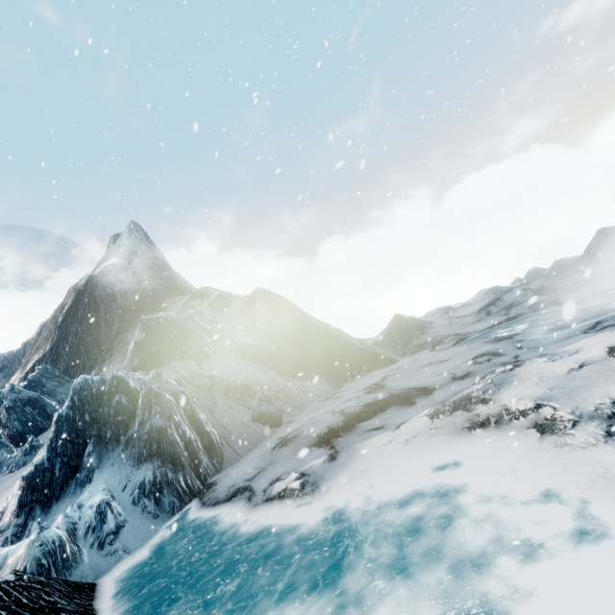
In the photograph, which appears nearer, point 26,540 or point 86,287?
point 26,540

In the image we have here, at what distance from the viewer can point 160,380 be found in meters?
15.5

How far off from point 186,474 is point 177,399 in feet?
13.5

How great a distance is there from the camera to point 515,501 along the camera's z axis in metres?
4.28

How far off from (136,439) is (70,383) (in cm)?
2155

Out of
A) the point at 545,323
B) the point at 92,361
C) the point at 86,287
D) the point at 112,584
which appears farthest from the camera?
the point at 86,287

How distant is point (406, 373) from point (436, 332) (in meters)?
19.0

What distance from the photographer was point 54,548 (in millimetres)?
7281

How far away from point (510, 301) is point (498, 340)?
19.2 m

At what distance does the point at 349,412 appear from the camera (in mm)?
10805

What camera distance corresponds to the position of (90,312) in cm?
3434

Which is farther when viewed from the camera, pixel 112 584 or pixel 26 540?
pixel 26 540

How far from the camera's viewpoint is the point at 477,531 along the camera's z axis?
13.6ft

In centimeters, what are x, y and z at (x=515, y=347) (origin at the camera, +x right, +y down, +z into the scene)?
(830, 159, 1227)

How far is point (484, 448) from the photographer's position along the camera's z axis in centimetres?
587

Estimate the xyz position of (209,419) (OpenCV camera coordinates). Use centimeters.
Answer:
(-477, 542, 1490)

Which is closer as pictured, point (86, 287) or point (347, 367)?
point (347, 367)

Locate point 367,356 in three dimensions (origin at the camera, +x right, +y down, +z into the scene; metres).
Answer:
(4.70, 3.80, 24.08)

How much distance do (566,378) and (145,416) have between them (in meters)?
14.1

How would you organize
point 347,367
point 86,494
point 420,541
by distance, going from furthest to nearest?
point 347,367
point 86,494
point 420,541

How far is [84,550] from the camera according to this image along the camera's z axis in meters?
7.89

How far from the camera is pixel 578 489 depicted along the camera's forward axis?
3939mm

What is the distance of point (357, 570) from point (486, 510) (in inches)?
80.2
